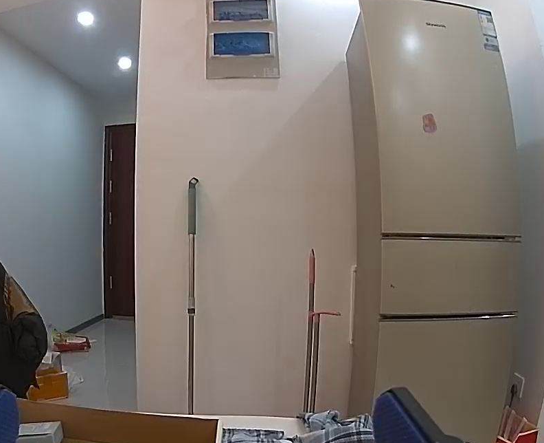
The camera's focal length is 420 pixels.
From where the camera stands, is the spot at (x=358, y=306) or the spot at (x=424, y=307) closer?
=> spot at (x=424, y=307)
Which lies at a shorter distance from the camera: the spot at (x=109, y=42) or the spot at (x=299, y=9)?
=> spot at (x=299, y=9)
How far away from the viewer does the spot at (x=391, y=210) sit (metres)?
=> 1.27
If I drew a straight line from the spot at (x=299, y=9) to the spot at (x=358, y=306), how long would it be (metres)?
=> 1.34
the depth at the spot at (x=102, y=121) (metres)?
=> 4.49
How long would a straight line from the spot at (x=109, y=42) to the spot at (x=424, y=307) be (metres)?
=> 2.98
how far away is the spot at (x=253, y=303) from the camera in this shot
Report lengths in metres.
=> 1.73
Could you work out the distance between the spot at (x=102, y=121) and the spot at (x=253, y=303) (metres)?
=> 3.64
